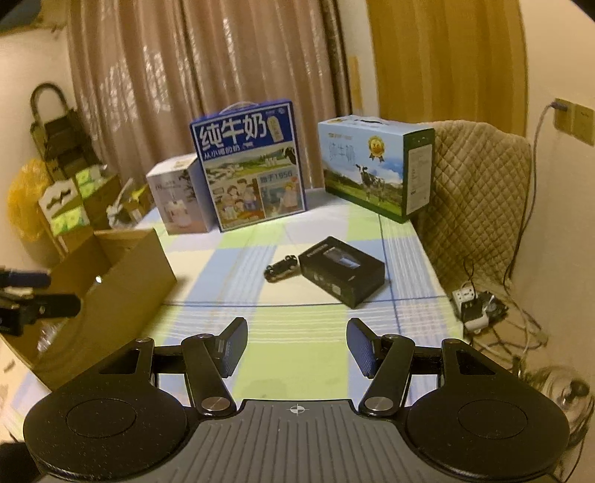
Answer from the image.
Q: The checked tablecloth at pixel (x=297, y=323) — depth? Measure in m. A rough figure will do.
A: It's roughly 0.42m from the lens.
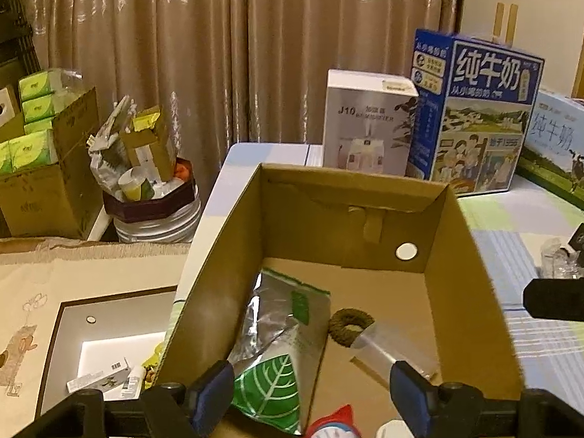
Q: The box — depth? Measure in m. A rough figure will do.
A: It's roughly 0.31m from the lens.
